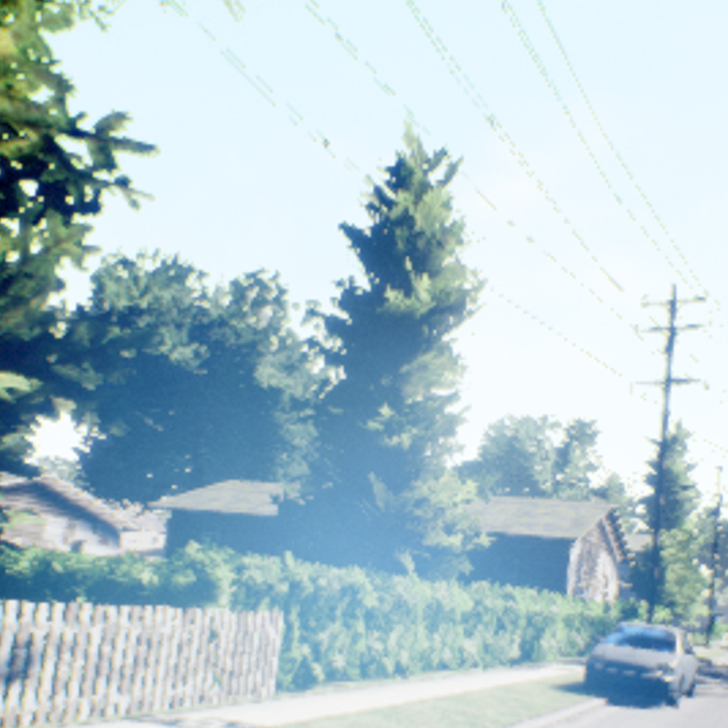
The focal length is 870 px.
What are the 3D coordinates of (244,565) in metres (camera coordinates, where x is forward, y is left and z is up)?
(12.34, 1.67, -2.94)

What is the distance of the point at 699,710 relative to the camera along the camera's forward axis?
1668 cm

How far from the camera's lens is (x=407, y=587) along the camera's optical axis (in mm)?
17037

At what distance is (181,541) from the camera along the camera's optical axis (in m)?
42.9

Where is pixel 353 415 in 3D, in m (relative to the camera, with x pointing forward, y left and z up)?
(32.67, 0.29, -2.14)

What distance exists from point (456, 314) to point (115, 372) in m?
30.1

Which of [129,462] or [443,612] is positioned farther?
[129,462]

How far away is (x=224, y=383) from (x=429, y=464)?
85.3ft

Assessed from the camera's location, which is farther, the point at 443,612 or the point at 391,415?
the point at 391,415

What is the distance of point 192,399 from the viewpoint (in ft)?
193

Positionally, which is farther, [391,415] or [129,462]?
[129,462]

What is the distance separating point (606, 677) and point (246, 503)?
27.7 metres

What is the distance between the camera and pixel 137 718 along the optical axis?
9.43 meters

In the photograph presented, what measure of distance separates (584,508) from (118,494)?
38.2 m

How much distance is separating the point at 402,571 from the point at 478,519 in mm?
5677

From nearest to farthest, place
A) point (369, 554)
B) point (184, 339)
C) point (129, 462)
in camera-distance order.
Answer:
1. point (369, 554)
2. point (184, 339)
3. point (129, 462)

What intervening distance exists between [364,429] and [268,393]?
26.5 metres

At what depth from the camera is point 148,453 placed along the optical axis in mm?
60632

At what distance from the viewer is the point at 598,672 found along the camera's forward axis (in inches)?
664

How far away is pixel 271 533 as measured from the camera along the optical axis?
134 feet

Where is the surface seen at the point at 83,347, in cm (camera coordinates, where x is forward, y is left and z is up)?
(712, 216, 7)

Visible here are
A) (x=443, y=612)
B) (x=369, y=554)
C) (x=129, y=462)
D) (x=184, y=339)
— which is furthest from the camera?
(x=129, y=462)

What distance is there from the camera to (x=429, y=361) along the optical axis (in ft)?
116
